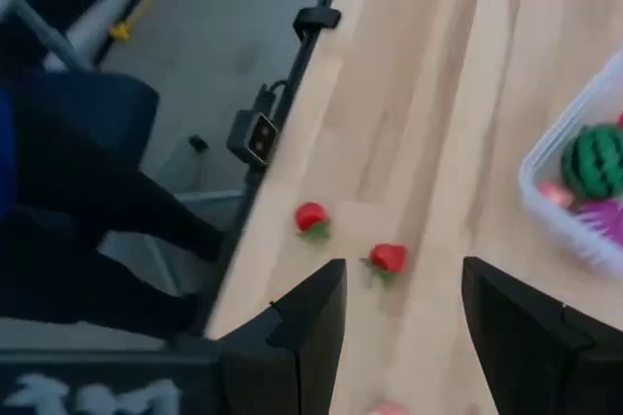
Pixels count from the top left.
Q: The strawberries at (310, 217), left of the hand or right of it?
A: Left.
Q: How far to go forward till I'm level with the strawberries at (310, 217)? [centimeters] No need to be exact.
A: 24 cm.
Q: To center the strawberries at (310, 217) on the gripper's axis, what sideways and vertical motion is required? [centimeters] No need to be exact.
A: Left by 6 cm, down by 8 cm.
